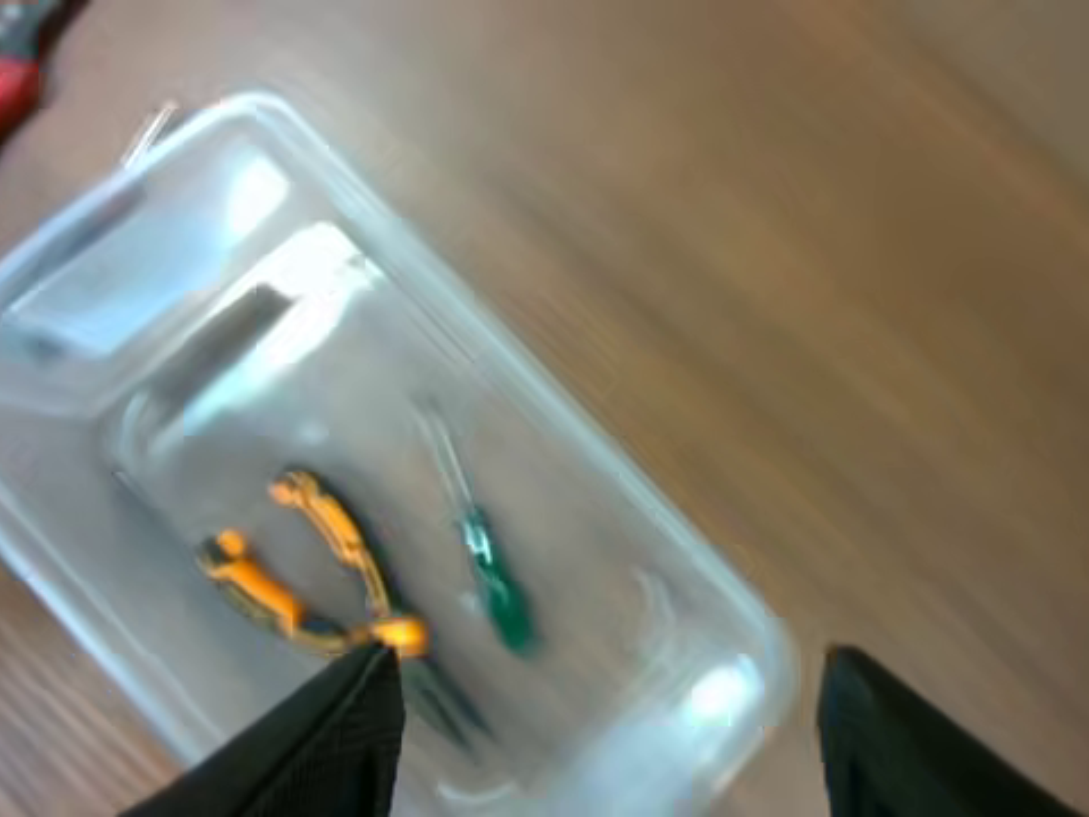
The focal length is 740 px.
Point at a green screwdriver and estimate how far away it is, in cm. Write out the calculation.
Location: (500, 591)
Edges: (429, 436), (527, 651)
Span in pixels = sqrt((527 - 429)^2 + (651 - 436)^2) = 236 px
Real span: about 12.2 cm
Distance = focal length * real span / span in pixels = 740 * 12.2 / 236 = 38.3 cm
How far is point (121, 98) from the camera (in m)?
0.400
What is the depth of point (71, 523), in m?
0.363
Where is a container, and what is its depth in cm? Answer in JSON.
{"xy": [218, 332], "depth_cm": 38.5}
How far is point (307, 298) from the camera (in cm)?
39.2
